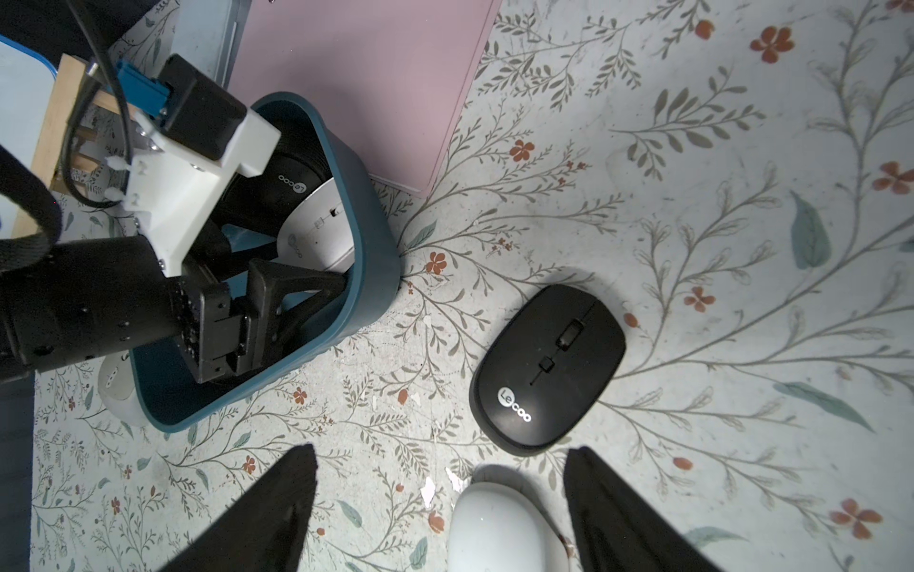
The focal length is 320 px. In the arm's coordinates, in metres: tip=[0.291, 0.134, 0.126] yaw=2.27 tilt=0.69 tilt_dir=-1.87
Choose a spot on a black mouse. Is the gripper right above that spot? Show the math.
Black mouse: pixel (550, 362)
Where the gripper would land: (510, 397)
Offset right in the image ≈ 0.021 m
Offset up in the image ≈ 0.017 m
Image right, in the arm's axes = (cos(yaw), sin(yaw)) = (cos(2.27), sin(2.27)) = (-0.644, 0.765)
Image up, in the arm's axes = (-sin(yaw), cos(yaw)) = (-0.765, -0.644)
Move = offset right · image right + offset up · image up = 0.021 · (-0.644, 0.765) + 0.017 · (-0.765, -0.644) = (-0.027, 0.005) m
Goal = tip + move = (0.291, 0.134) + (-0.027, 0.005) = (0.264, 0.139) m
Length of the move = √((-0.027)² + 0.005²) = 0.027 m
Lined up (within 0.02 m)? 0.027 ≥ 0.02, so no
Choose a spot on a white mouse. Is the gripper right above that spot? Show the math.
White mouse: pixel (502, 537)
Where the gripper would land: (510, 397)
Offset right in the image ≈ -0.006 m
Offset up in the image ≈ -0.073 m
Image right, in the arm's axes = (cos(yaw), sin(yaw)) = (cos(2.27), sin(2.27)) = (-0.644, 0.765)
Image up, in the arm's axes = (-sin(yaw), cos(yaw)) = (-0.765, -0.644)
Move = offset right · image right + offset up · image up = -0.006 · (-0.644, 0.765) + (-0.073) · (-0.765, -0.644) = (0.060, 0.042) m
Goal = tip + move = (0.291, 0.134) + (0.060, 0.042) = (0.351, 0.176) m
Length of the move = √(0.060² + 0.042²) = 0.073 m
Lined up (within 0.02 m)? 0.073 ≥ 0.02, so no
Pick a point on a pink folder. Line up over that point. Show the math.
Pink folder: pixel (379, 60)
Where the gripper would land: (510, 397)
Offset right in the image ≈ -0.105 m
Offset up in the image ≈ 0.227 m
Image right, in the arm's axes = (cos(yaw), sin(yaw)) = (cos(2.27), sin(2.27)) = (-0.644, 0.765)
Image up, in the arm's axes = (-sin(yaw), cos(yaw)) = (-0.765, -0.644)
Move = offset right · image right + offset up · image up = -0.105 · (-0.644, 0.765) + 0.227 · (-0.765, -0.644) = (-0.106, -0.227) m
Goal = tip + move = (0.291, 0.134) + (-0.106, -0.227) = (0.185, -0.093) m
Length of the move = √((-0.106)² + (-0.227)²) = 0.251 m
Already lined up (within 0.02 m)? 0.251 ≥ 0.02, so no
